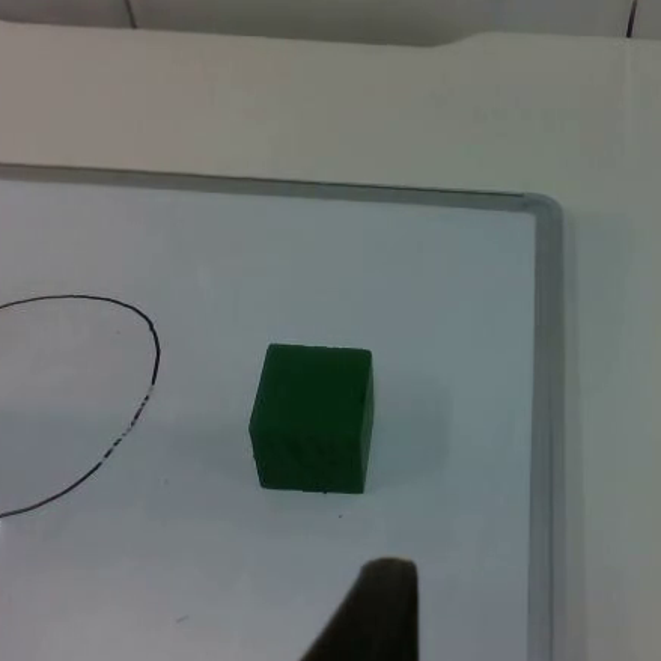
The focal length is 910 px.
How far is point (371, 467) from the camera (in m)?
0.444
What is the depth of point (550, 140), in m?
0.626
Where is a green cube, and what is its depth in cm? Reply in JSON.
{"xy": [312, 417], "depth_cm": 39.8}
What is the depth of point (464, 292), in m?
0.524
